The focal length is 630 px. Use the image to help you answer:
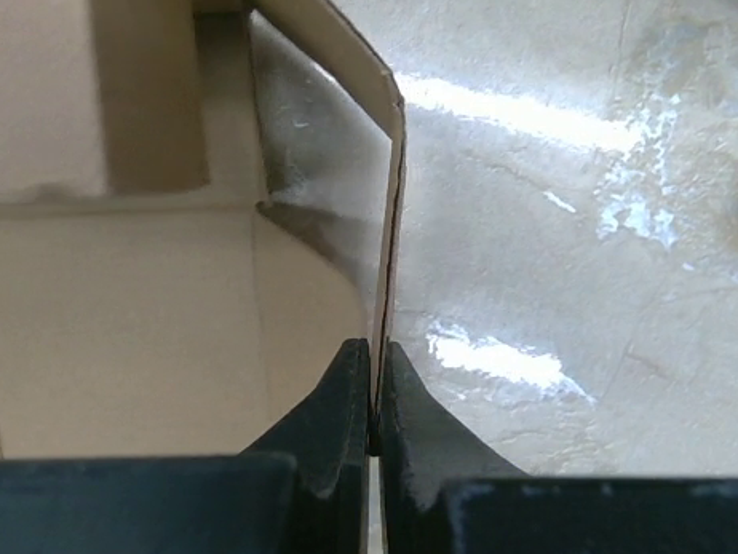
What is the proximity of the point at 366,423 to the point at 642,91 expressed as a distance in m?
0.17

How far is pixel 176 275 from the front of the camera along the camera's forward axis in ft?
0.70

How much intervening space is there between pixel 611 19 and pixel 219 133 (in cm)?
13.4

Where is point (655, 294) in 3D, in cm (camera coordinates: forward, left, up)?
(22.5, -10.4, -0.6)

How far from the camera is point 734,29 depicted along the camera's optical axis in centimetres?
20.8

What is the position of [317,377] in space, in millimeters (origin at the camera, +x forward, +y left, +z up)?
(224, 18, -36)

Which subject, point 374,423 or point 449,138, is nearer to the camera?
point 374,423

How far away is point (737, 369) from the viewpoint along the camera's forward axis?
9.16 inches

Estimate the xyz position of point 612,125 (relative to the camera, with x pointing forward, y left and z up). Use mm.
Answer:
(213, -83, 52)

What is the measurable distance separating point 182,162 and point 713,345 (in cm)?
19.9

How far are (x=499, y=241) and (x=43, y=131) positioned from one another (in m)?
0.15

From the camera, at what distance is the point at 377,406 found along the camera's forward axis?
0.10 m

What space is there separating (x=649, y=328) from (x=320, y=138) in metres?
0.14

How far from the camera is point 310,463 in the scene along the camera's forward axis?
76mm

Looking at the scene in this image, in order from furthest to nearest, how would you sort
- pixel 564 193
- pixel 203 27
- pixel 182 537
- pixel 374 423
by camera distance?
pixel 564 193 → pixel 203 27 → pixel 374 423 → pixel 182 537

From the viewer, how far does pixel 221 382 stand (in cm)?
22.3

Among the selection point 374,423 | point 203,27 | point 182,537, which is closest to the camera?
point 182,537

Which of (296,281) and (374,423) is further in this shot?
(296,281)

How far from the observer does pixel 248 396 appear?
0.22 metres

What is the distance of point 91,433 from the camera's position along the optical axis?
224 millimetres

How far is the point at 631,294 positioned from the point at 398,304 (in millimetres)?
85

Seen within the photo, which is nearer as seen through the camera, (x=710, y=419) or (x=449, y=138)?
(x=449, y=138)

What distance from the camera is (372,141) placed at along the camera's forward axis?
211 mm
